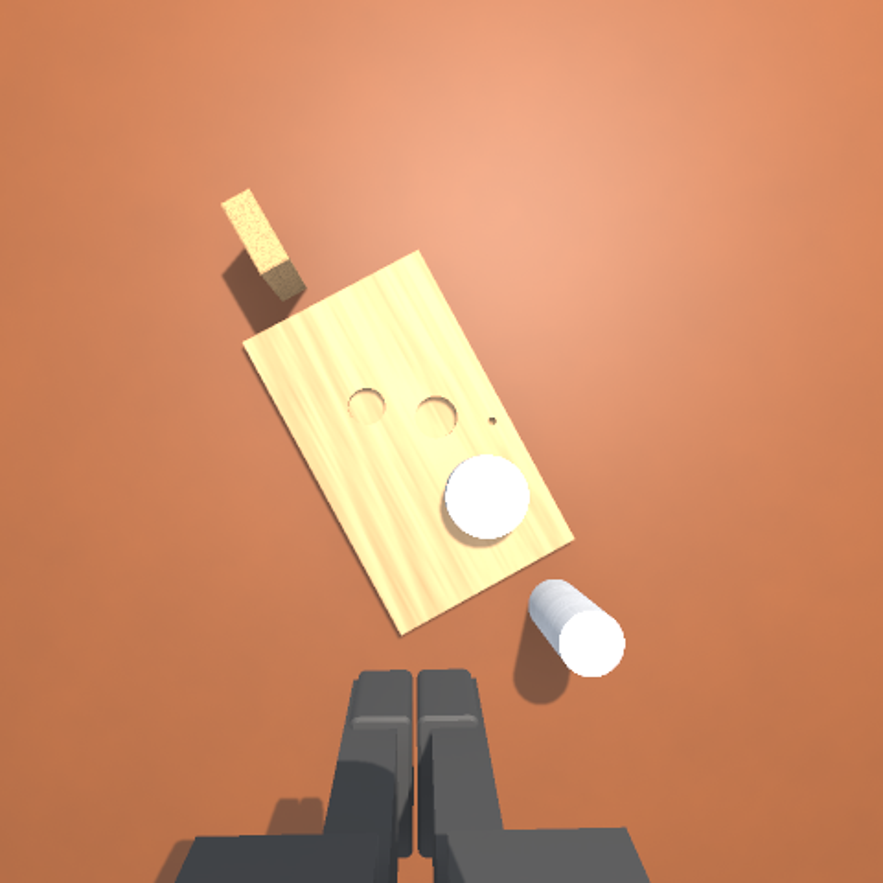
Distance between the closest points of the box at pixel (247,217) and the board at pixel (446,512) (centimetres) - 1.1 cm
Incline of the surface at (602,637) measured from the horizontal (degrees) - 0 degrees
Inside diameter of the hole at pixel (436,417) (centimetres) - 2.3 cm
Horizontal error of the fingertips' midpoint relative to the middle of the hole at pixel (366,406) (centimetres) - 7.2 cm
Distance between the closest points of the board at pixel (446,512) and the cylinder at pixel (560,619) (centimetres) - 1.4 cm
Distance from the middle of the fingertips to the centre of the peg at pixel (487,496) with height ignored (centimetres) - 4.6 cm
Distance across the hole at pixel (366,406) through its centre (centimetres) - 2.0 cm
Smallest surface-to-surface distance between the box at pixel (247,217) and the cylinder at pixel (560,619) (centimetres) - 20.8 cm
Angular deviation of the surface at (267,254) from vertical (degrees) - 89 degrees
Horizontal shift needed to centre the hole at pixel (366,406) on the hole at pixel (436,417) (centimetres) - 3.8 cm
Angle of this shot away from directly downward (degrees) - 3 degrees
